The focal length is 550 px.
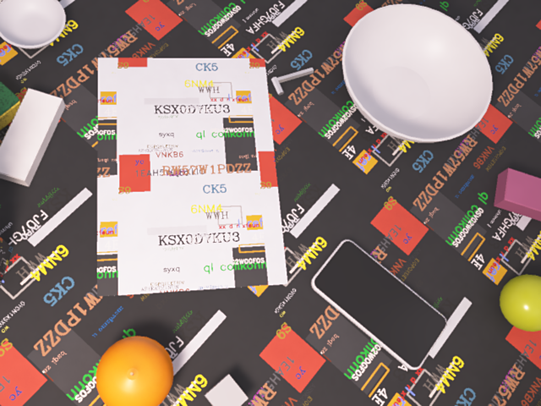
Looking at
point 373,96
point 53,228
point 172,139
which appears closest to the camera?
point 53,228

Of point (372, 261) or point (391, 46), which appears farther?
point (391, 46)

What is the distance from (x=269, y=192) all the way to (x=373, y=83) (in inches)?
8.32

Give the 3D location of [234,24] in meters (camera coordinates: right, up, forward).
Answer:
(-0.048, 0.236, 0.734)

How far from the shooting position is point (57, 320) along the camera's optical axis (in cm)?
58.4

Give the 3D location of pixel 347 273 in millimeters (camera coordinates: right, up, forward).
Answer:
(89, -82, 640)

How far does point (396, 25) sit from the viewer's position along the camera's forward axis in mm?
731

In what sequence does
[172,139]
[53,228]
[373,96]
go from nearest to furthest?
[53,228]
[172,139]
[373,96]

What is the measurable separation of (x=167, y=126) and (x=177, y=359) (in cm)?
27.4

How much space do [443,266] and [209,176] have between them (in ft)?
0.993

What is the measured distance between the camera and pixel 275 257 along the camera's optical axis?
2.103 feet

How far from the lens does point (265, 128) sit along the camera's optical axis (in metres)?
0.692

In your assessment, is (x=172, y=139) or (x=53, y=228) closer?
(x=53, y=228)

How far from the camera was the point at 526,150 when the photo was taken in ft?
2.429

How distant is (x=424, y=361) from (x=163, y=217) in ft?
1.116

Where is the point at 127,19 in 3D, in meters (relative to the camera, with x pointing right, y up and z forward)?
(-0.185, 0.237, 0.712)

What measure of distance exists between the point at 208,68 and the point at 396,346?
409 mm

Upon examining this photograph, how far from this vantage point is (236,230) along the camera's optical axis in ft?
2.114

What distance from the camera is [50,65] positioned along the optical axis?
676 millimetres

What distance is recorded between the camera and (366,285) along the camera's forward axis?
2.094 ft

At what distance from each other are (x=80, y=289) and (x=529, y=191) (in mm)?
547

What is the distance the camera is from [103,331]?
0.587 meters

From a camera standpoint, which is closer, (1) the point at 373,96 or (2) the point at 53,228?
(2) the point at 53,228
